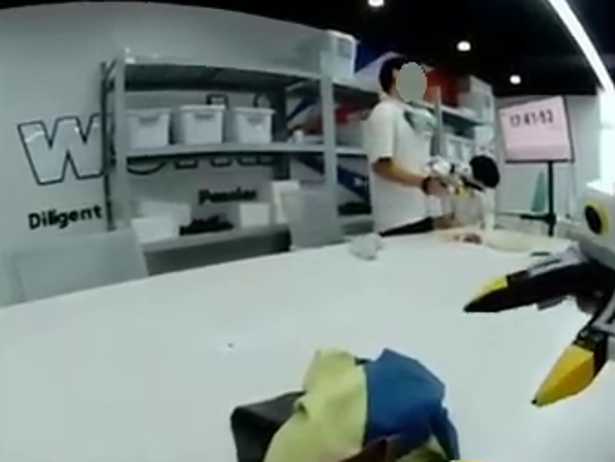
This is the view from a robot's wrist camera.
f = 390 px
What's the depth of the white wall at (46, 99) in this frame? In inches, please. 85.4
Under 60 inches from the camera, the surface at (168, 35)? No.
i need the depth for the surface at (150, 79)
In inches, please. 92.1
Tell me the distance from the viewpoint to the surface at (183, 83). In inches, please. 102.0
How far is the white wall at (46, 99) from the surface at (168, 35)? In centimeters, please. 109.1
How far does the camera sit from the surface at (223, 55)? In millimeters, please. 3022
